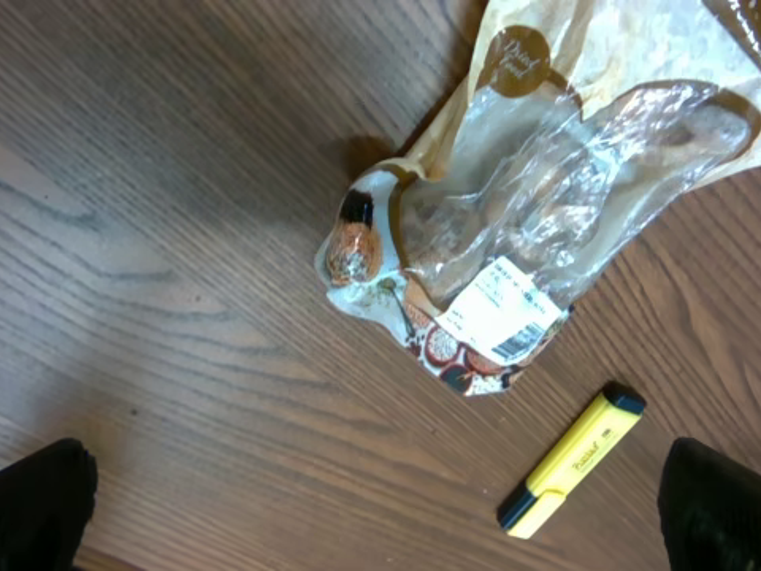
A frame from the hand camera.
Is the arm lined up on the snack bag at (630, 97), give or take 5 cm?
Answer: no
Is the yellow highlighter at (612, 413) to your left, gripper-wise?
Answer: no
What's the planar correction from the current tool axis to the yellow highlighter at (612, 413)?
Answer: right: 13 cm; down: 11 cm
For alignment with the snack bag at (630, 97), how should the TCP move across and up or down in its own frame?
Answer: right: 9 cm; up: 5 cm
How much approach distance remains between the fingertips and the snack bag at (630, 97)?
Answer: 12 cm
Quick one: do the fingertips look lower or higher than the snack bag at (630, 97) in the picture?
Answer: lower
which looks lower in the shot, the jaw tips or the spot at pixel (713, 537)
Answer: the spot at pixel (713, 537)
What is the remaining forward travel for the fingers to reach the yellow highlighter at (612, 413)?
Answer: 15 cm
